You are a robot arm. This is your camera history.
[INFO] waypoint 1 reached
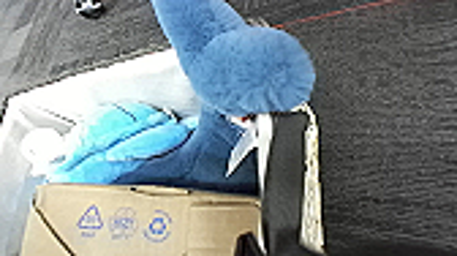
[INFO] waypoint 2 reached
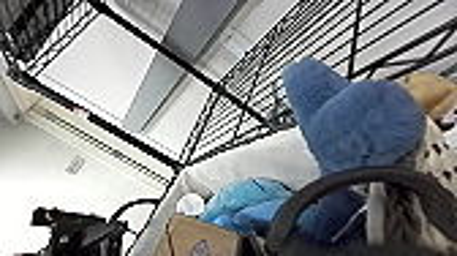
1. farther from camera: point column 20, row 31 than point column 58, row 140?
No.
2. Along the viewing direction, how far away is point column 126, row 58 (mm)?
966 millimetres.
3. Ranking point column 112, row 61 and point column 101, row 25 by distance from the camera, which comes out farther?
Farther: point column 112, row 61
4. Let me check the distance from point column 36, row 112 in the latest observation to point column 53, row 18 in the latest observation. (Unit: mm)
Just about 2301 millimetres.
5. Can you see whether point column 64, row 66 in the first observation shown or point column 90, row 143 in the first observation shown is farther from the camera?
Point column 64, row 66 in the first observation shown is deeper.
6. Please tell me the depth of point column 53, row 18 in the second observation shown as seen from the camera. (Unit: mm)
About 566 millimetres from the camera.
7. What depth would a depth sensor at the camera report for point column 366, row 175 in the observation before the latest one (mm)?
It's 254 millimetres away.
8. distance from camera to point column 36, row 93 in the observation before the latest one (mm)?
The camera is 328 millimetres from point column 36, row 93 in the observation before the latest one.
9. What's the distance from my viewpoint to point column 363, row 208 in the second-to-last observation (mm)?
The camera is 245 millimetres from point column 363, row 208 in the second-to-last observation.
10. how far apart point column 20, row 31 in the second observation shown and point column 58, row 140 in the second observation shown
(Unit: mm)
About 2356 millimetres apart.
